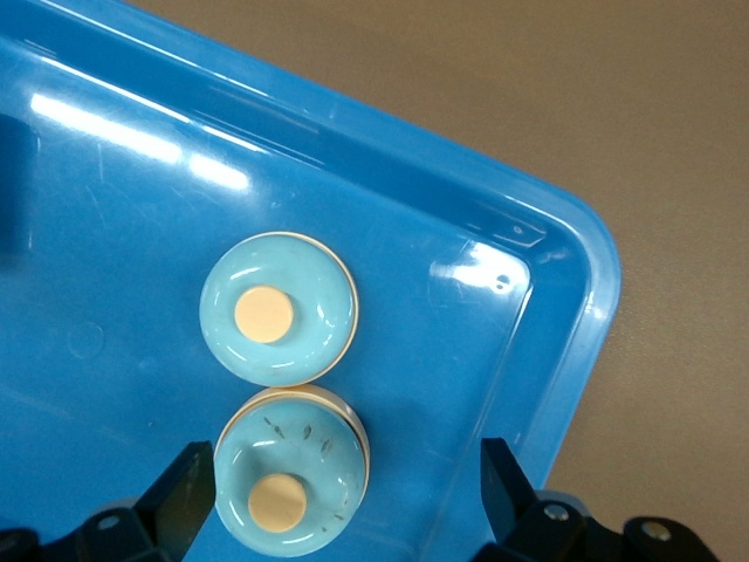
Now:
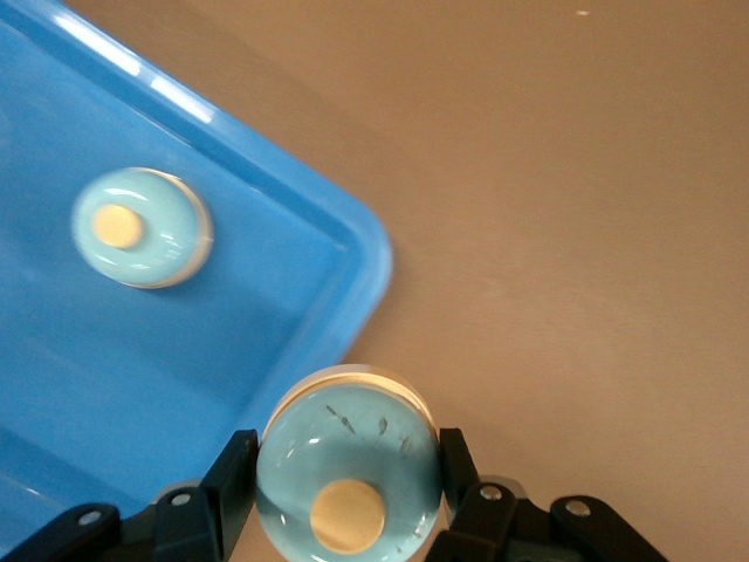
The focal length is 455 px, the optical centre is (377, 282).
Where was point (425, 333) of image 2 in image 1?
[652, 355]
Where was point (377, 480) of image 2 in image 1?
moved
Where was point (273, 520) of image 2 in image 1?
moved
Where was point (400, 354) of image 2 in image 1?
[626, 388]
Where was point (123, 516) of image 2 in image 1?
on the gripper
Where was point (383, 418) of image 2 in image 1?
moved
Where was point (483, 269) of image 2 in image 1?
[712, 258]
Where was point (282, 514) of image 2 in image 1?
moved
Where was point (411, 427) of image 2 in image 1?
moved
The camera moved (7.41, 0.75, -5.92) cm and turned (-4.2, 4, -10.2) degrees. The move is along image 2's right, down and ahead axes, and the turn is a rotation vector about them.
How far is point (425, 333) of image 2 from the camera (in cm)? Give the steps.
Match in image 1: (652, 355)
Lens distortion: small
Corrected for the turn = (652, 355) rotated by (4.2, -4, 10.2) degrees = (594, 362)
Parallax in x = 594 − 425 = 169 px
Pixels from centre = 594 − 377 = 217 px
Depth = (focal length × move right − pixels from centre × move ahead) ÷ parallax = (455 × 7.41 − 217 × (-5.92)) ÷ 169 = (3371.55 − (-1284.64)) ÷ 169 = 4656.19 ÷ 169 = 27.6 cm
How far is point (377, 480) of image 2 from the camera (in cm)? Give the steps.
Match in image 1: it moved, so can't triangulate
Depth ≈ 12.1 cm
